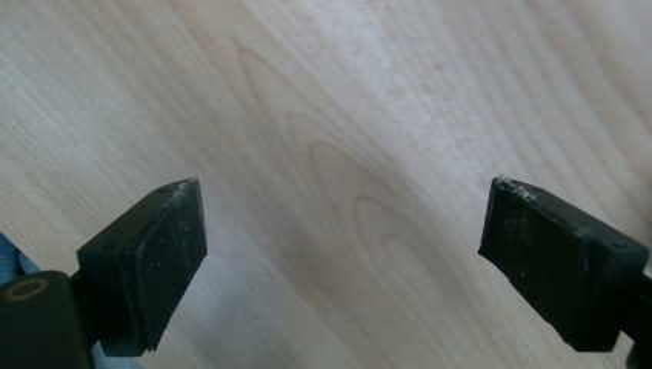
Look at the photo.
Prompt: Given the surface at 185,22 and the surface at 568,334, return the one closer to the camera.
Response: the surface at 568,334

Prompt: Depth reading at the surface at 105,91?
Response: 132 mm

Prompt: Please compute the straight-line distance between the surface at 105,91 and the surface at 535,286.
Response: 160 mm

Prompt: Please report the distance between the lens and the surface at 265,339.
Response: 155 mm

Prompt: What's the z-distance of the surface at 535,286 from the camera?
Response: 79 mm

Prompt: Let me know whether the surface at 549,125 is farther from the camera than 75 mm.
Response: yes

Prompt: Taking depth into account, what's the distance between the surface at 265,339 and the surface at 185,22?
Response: 139 mm

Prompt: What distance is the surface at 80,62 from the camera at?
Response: 130 mm

